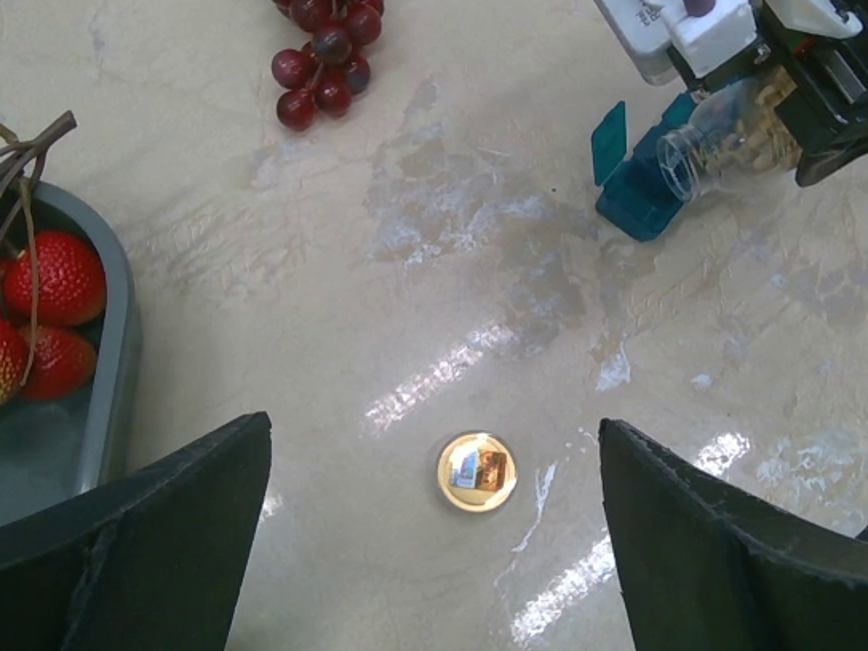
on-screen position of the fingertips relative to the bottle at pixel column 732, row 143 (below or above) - Below.
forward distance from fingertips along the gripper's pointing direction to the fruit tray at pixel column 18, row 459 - 7 centimetres.
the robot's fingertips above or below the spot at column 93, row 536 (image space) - Above.
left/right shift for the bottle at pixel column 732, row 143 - 13 centimetres to the right.
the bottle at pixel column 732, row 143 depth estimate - 29 centimetres.
